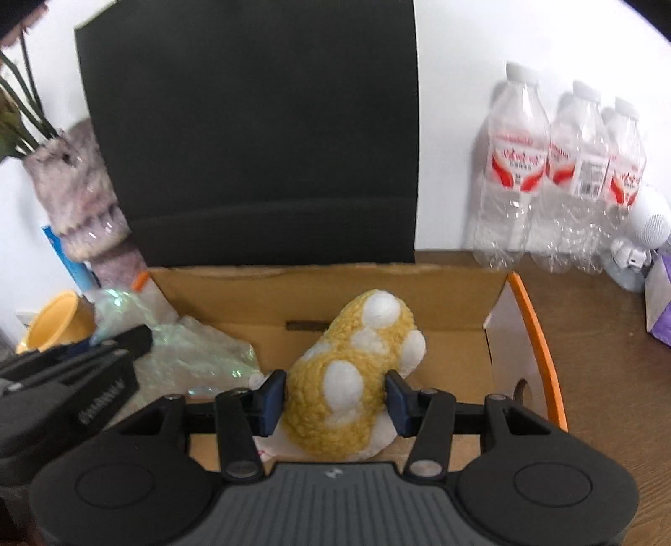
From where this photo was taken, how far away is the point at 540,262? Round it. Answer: That's 13 inches.
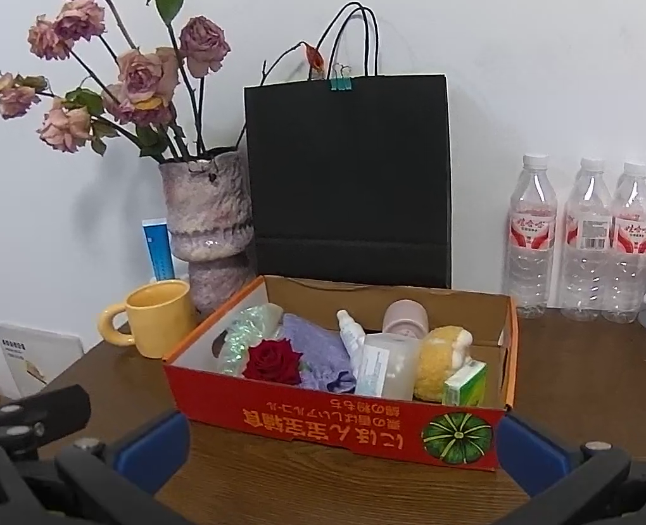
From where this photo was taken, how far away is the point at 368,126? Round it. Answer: That's 21 inches.
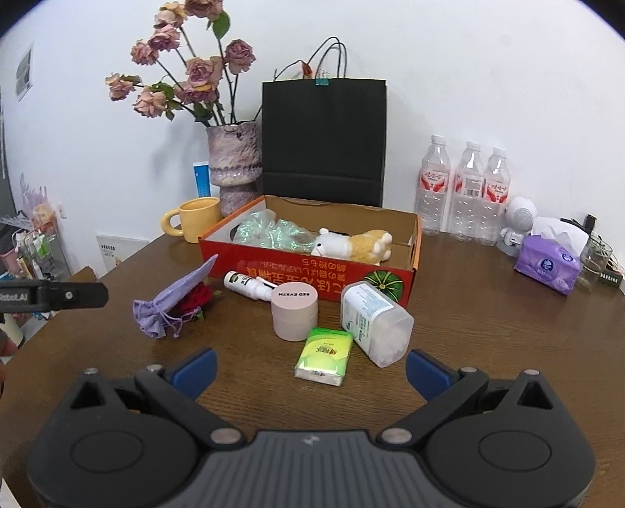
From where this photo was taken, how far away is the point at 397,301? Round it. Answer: That's 15 inches.
